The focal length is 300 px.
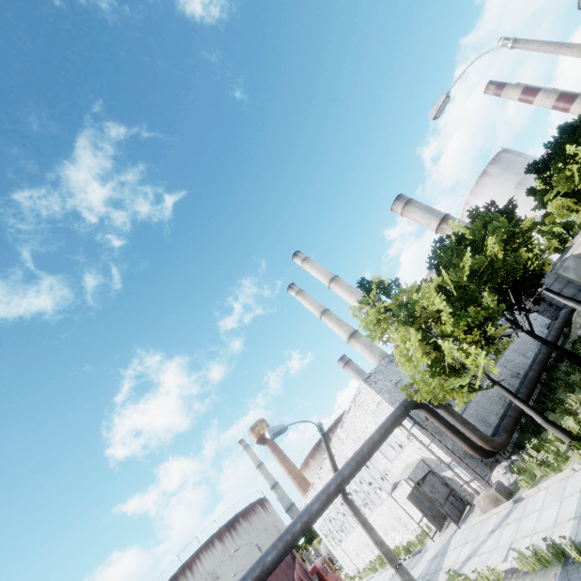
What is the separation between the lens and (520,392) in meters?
16.7

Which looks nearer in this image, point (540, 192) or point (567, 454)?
point (567, 454)

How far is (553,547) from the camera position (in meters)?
7.40

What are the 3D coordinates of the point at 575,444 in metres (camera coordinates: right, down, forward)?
(9.85, 5.30, 10.17)

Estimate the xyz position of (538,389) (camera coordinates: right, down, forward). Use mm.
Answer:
(16468, 6591, 19627)

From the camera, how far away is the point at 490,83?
75.2 metres

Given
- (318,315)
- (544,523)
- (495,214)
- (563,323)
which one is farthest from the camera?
(318,315)

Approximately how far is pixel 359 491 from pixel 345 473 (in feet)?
214

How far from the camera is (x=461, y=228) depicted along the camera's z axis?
63.4 ft

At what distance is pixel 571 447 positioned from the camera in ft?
32.5

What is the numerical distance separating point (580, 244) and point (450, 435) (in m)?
18.7

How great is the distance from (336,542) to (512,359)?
1100 inches

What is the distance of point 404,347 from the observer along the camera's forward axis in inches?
533

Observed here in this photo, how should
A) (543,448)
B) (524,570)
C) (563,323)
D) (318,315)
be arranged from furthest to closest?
(318,315)
(563,323)
(543,448)
(524,570)

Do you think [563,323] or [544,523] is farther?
[563,323]

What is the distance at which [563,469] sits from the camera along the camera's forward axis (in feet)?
32.5

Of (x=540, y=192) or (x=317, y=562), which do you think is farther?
(x=540, y=192)

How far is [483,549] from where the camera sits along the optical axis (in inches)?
439

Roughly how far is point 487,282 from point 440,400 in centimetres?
627

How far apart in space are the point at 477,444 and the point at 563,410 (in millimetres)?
4062

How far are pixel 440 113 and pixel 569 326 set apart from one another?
75.4 feet

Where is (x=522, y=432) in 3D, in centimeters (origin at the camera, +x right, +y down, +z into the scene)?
(1281, 780, 1630)

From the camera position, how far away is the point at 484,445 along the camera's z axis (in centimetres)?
1419
